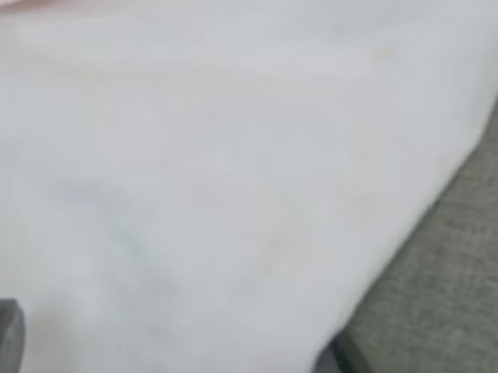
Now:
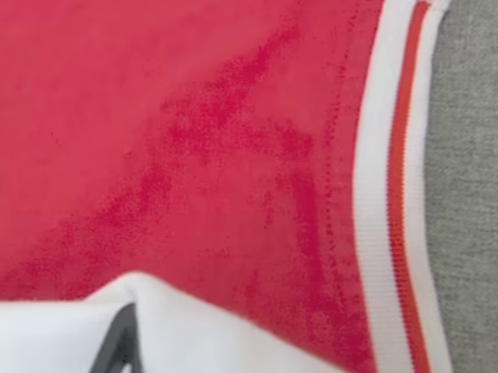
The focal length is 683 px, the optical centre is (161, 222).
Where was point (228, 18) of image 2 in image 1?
out of view
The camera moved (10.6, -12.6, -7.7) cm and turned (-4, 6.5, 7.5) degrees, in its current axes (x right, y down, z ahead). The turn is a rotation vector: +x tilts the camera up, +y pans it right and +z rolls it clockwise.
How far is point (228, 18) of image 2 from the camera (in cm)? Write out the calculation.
In image 1: out of view, so can't triangulate
Depth by eye ≈ 18.0 cm
